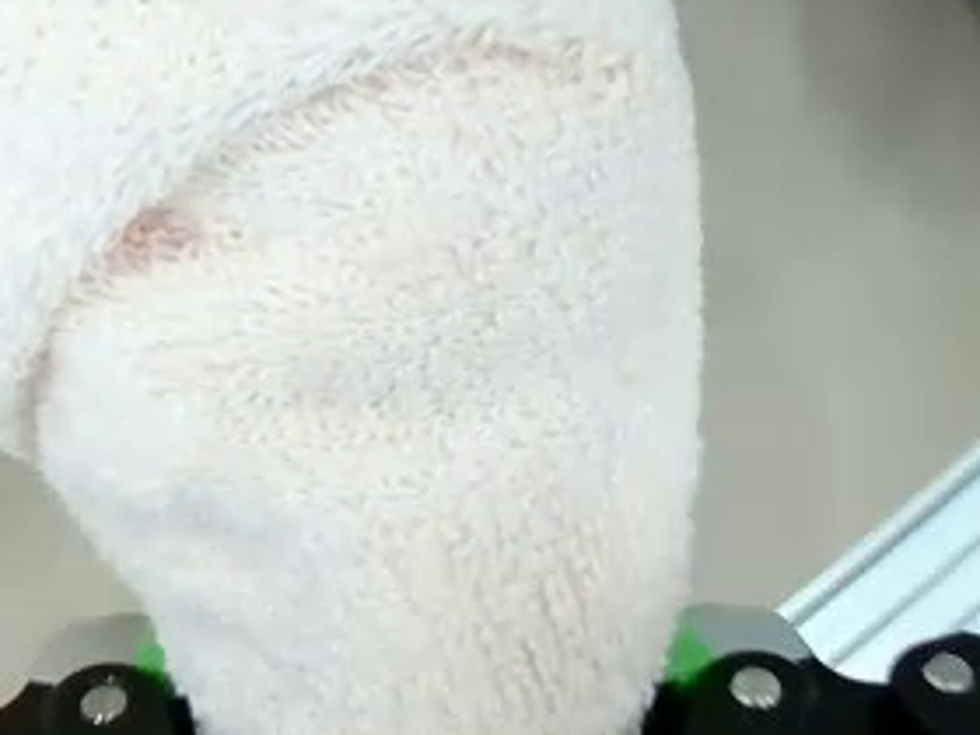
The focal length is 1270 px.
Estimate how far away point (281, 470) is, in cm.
9.7
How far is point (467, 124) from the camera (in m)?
0.09
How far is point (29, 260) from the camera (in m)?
0.09
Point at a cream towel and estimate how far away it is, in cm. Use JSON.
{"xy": [260, 89], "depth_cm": 9.1}
